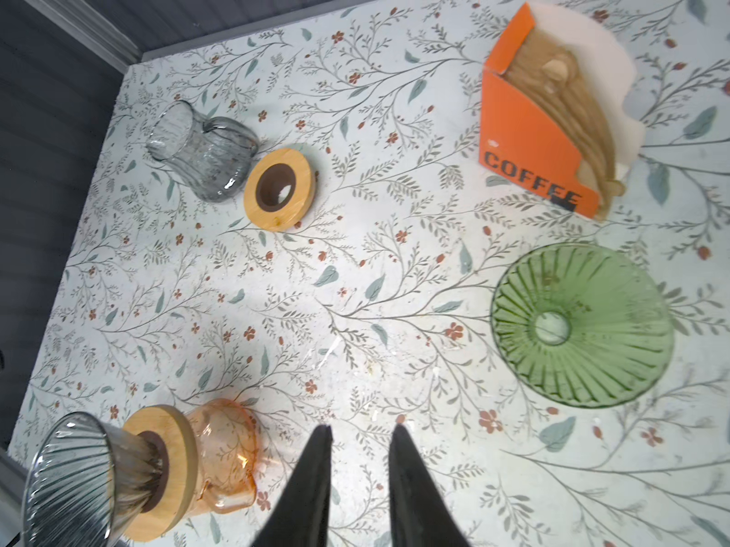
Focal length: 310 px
sideways and up-down end effector shift to the brown insert at (280, 177): 9.8 cm to the left and 0.6 cm up
